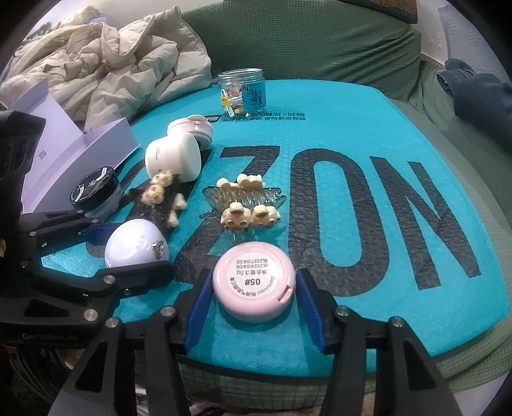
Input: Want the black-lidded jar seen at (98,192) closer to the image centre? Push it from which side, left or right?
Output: Left.
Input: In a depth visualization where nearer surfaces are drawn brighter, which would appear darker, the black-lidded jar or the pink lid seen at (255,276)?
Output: The black-lidded jar.
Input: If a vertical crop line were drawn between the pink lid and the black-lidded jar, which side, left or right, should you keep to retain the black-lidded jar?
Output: Left.
